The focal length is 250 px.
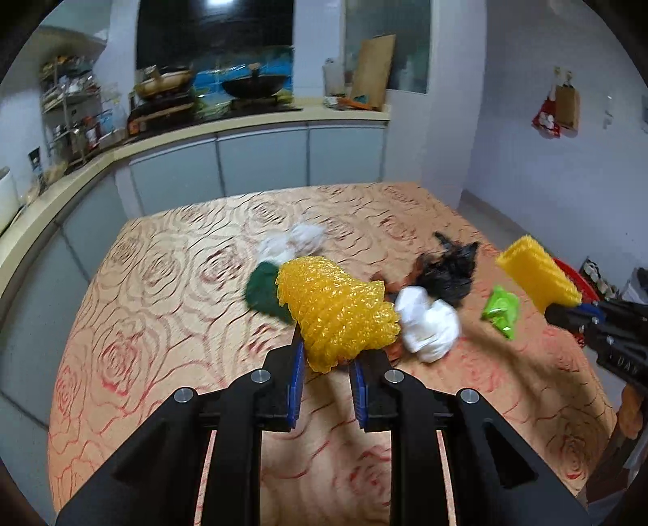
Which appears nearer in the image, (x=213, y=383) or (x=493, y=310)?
(x=213, y=383)

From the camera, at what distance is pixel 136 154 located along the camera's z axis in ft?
2.172

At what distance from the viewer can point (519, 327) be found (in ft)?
0.740

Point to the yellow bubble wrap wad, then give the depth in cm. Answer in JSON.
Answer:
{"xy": [338, 308], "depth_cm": 9.7}

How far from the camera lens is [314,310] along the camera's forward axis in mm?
102

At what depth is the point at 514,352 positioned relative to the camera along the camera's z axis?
202 mm

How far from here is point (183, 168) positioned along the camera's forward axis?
787mm

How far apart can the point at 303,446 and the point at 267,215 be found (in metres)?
0.335

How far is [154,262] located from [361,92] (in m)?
1.178

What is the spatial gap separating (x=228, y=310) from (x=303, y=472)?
0.172 m

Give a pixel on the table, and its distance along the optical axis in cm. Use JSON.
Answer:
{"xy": [154, 324], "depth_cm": 22.3}

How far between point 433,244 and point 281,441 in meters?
0.318

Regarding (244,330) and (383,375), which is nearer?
(383,375)

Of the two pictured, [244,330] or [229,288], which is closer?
[244,330]

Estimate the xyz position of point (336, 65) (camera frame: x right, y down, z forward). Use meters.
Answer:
(0.075, -1.200, 1.109)

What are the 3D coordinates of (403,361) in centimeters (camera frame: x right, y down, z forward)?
(7.1, 8.3, 20.6)

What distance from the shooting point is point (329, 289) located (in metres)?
0.108

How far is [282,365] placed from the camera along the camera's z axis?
8.2 centimetres

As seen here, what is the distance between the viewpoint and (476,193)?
80.41 inches
